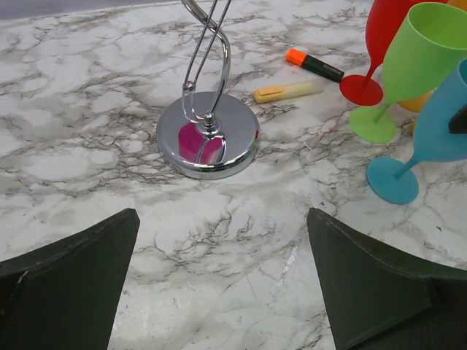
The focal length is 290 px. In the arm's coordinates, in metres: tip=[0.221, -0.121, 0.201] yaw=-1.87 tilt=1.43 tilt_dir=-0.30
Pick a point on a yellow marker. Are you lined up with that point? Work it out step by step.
Yellow marker: at (276, 92)
Where the gripper would land if lowered straight down: (218, 288)
Error right in the image ≈ 0.081 m
Error up in the image ≈ 0.291 m
Image right, in the arm's axes = (cos(yaw), sin(yaw)) = (cos(-1.87), sin(-1.87)) = (-0.295, -0.956)
Image up, in the arm's axes = (-sin(yaw), cos(yaw)) = (0.956, -0.295)
Move = error right * image right + error up * image up = 0.081 * (-0.295, -0.956) + 0.291 * (0.956, -0.295) = (0.254, -0.163) m
Goal = tip + move = (0.221, -0.121) + (0.254, -0.163) = (0.475, -0.284) m
Distance to move = sqrt(0.254^2 + (-0.163)^2) = 0.302 m
Lined up (within 0.02 m)? 0.302 >= 0.02, so no
